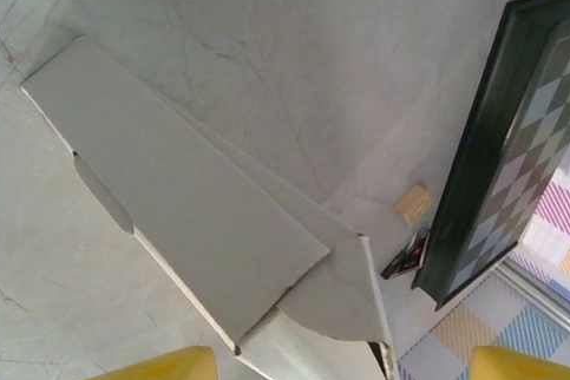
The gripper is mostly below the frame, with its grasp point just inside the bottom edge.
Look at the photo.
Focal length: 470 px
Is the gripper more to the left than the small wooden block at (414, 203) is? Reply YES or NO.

YES.

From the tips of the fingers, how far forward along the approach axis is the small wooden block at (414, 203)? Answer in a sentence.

Along the tool axis, the small wooden block at (414, 203) sits beyond the tool tip by 29.4 cm.

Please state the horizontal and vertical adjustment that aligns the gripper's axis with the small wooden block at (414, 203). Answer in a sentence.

In the gripper's frame, pointing the fingers straight at the small wooden block at (414, 203) calls for a shift of 6.6 cm right and 11.1 cm down.

